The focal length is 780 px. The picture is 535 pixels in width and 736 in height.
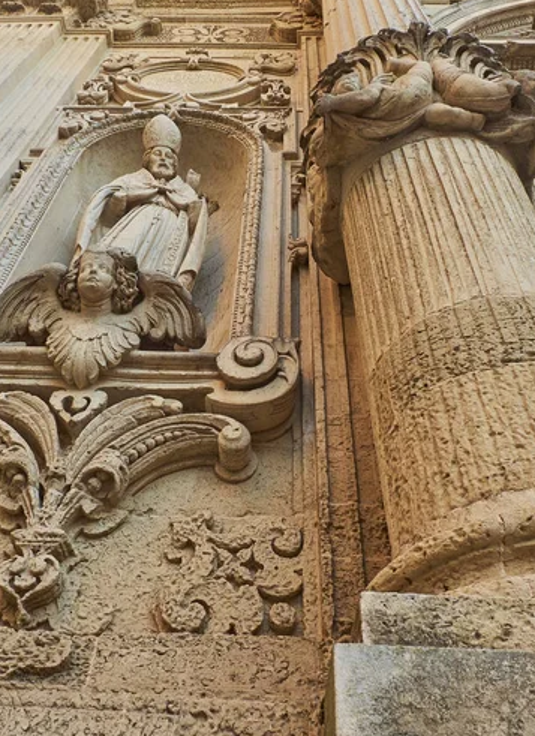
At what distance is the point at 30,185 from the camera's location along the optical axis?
5.08m

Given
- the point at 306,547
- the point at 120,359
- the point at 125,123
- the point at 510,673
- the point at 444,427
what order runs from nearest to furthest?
1. the point at 510,673
2. the point at 444,427
3. the point at 306,547
4. the point at 120,359
5. the point at 125,123

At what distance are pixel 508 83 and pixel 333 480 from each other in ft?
5.85

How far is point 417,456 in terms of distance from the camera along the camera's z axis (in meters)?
2.14

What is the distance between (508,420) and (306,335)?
69.7 inches

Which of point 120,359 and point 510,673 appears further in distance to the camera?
point 120,359

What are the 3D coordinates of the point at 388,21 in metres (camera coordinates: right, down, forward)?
(0.75, -2.15, 4.77)

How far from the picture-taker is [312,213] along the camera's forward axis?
3.78m

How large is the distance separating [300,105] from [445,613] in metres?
5.67

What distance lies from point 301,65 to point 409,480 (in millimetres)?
6097

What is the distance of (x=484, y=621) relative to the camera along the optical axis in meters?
1.54

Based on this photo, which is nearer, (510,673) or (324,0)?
(510,673)

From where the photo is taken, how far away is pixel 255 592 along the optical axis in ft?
8.28

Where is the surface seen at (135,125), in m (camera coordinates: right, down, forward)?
(-1.06, -1.94, 6.19)

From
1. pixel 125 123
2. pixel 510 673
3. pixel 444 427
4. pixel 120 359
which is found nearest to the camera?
pixel 510 673

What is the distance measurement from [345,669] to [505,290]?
4.58ft

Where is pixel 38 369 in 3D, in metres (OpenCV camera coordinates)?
(-0.99, 0.01, 3.38)

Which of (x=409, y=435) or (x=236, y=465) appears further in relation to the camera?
(x=236, y=465)

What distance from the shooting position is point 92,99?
257 inches

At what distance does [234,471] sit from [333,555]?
23.9 inches

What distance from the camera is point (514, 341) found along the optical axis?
222 cm

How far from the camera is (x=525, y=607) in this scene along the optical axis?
1566 millimetres

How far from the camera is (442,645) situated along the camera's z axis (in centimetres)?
149
